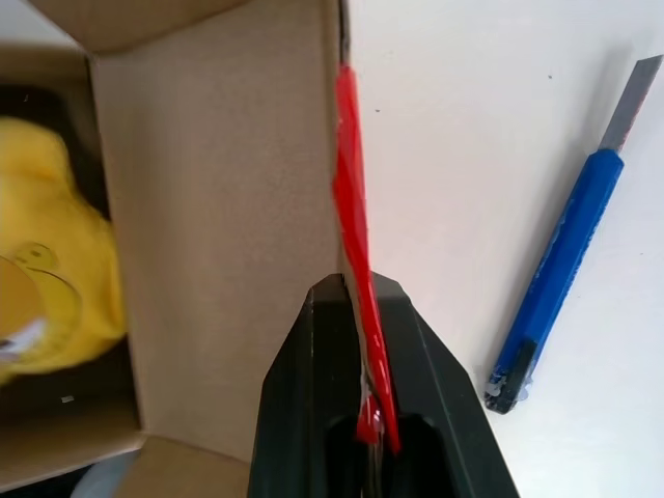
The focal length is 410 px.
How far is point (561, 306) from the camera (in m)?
0.186
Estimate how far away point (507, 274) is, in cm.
19.4
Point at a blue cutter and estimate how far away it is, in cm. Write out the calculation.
Position in the image: (564, 279)
Endpoints: (496, 412), (646, 58)
Size in pixels = √((646 - 496)² + (412 - 58)²) = 384 px
Actual size ≈ 17.5 cm
Depth = focal length · actual size / size in pixels = 410 · 17.5 / 384 = 18.7 cm
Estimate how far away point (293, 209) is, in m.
0.113
